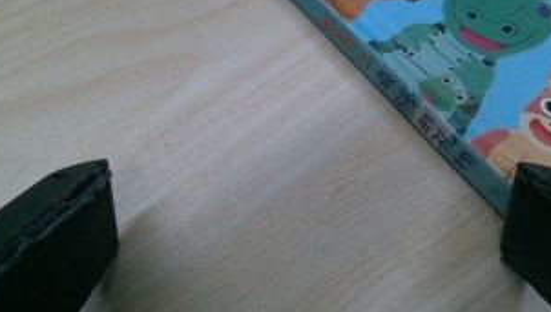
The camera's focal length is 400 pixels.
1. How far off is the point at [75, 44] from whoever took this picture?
The depth of the point at [75, 44] is 0.127 m.
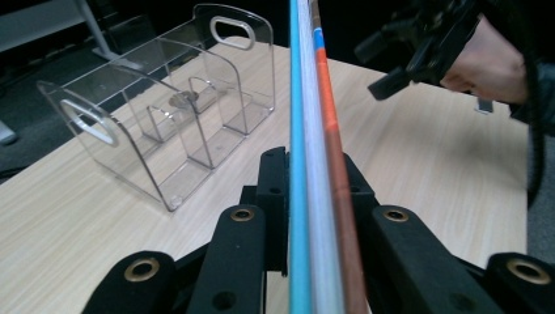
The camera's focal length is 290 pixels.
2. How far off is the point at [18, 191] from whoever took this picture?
The depth of the point at [18, 191] is 0.373 m.
